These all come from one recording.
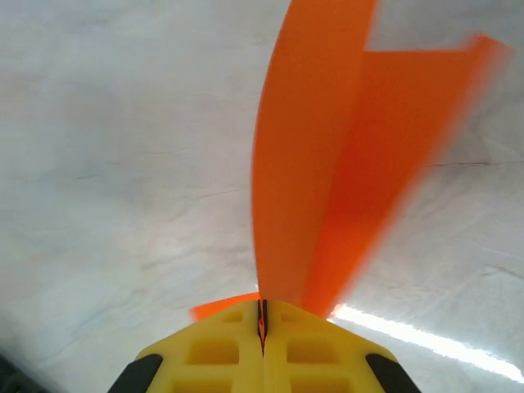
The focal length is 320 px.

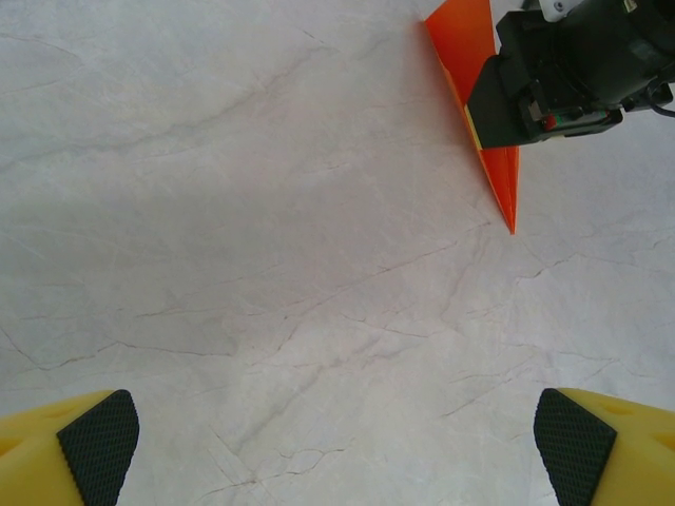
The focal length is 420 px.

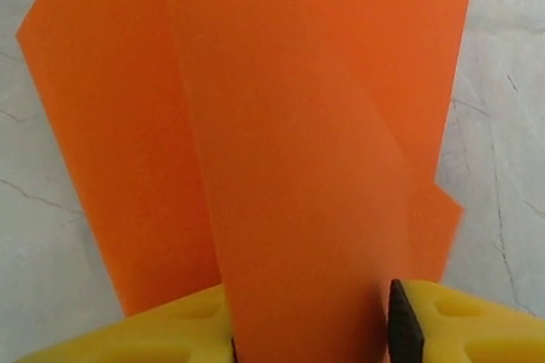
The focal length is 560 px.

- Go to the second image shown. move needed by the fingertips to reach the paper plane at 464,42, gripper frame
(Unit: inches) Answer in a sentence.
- In gripper coordinates, the offset from the fingertips to the paper plane at 464,42 is 4.0in to the right, 3.2in up and 11.4in forward.
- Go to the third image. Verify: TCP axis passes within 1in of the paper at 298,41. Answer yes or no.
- No
